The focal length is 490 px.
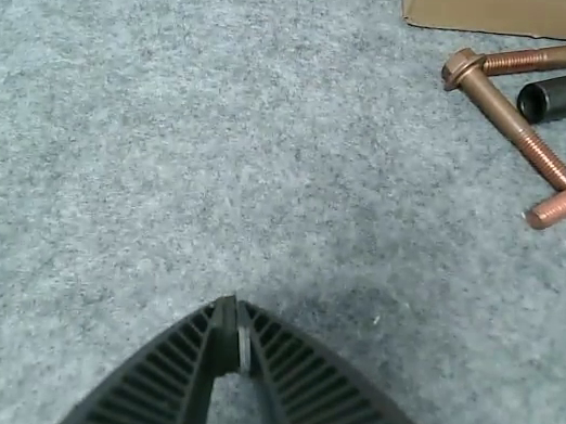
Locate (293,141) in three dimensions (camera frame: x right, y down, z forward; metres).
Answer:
(0.004, -0.030, 0.210)

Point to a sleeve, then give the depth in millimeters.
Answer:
(563, 94), 216 millimeters

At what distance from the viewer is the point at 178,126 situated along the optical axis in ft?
0.679

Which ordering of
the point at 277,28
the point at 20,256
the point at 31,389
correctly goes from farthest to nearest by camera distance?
1. the point at 277,28
2. the point at 20,256
3. the point at 31,389

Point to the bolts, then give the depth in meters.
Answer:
(512, 119), 0.216 meters

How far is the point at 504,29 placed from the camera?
24.6 cm

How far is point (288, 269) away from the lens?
182 mm

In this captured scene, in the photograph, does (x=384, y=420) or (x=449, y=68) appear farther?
(x=449, y=68)

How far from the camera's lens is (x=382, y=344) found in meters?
0.173

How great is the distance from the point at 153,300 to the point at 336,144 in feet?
0.328

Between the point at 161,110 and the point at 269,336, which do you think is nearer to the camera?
the point at 269,336

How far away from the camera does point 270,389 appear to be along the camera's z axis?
9.3cm

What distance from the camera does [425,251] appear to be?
0.631 feet

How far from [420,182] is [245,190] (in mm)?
73

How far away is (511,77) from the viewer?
9.43 inches

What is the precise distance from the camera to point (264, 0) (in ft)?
0.817

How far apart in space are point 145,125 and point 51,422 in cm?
11.8

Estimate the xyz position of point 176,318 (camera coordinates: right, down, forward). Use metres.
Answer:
(-0.037, 0.037, 0.169)

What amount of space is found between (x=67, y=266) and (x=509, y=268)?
16.6cm
